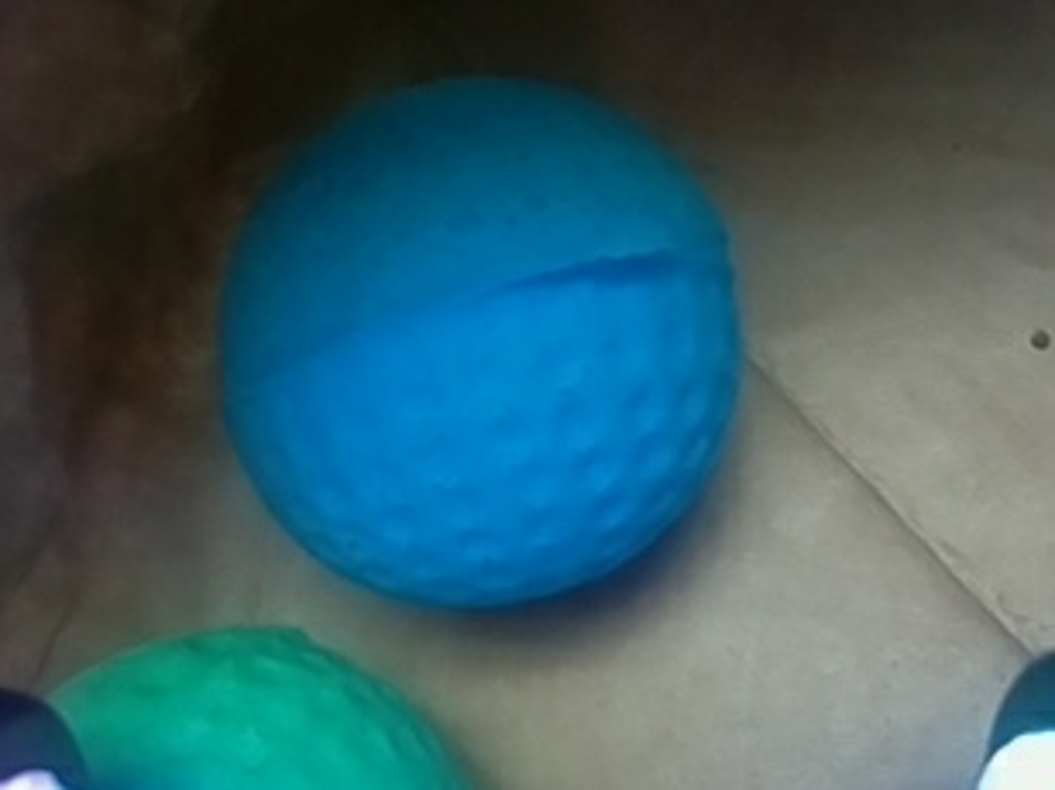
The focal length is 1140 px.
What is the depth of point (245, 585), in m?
0.111
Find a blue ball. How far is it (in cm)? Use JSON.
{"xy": [482, 303], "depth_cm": 8.0}
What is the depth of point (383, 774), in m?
0.081
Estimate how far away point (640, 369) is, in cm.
8.2
